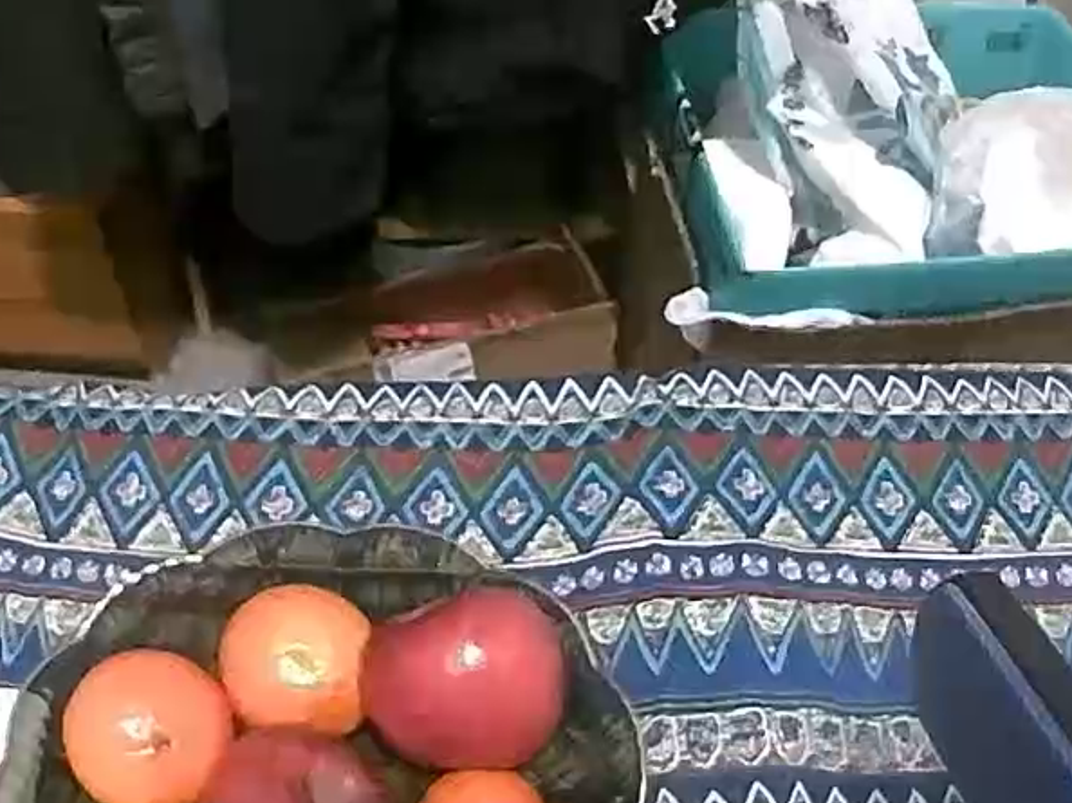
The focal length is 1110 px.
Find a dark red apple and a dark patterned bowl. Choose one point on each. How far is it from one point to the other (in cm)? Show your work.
Dark red apple: at (461, 681), depth ≈ 35.9 cm
Dark patterned bowl: at (592, 771), depth ≈ 36.5 cm
Gap across the image ≈ 6.2 cm
Depth gap = 36.5 - 35.9 = 0.6 cm
Total distance = √(gap across the image² + depth gap²) = √(6.2² + 0.6²) = 6.2 cm
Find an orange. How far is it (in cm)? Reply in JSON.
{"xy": [150, 729], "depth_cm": 36.9}
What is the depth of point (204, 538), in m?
0.487
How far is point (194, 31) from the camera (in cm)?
65.1
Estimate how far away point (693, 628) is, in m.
0.423
